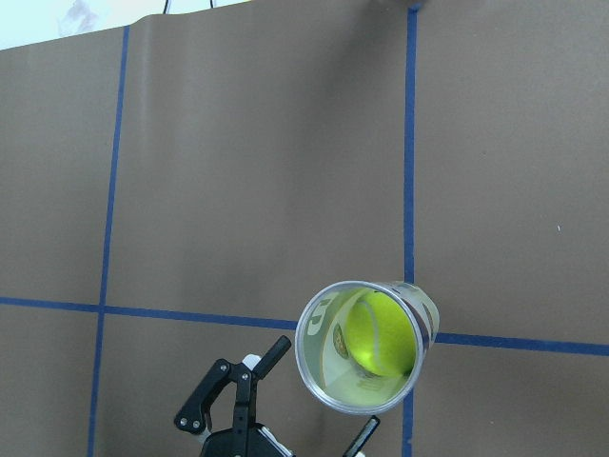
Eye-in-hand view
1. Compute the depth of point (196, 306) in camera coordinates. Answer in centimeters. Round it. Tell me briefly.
Measured from the camera, point (196, 306) is 53 cm away.
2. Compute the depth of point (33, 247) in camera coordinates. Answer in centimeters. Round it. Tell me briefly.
Measured from the camera, point (33, 247) is 64 cm away.
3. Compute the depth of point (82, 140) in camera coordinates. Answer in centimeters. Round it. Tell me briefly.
Measured from the camera, point (82, 140) is 63 cm away.
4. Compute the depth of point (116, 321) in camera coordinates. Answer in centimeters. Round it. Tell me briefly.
Measured from the camera, point (116, 321) is 57 cm away.
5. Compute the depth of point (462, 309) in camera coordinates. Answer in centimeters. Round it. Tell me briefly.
Measured from the camera, point (462, 309) is 43 cm away.
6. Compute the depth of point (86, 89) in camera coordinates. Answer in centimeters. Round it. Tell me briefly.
Measured from the camera, point (86, 89) is 64 cm away.
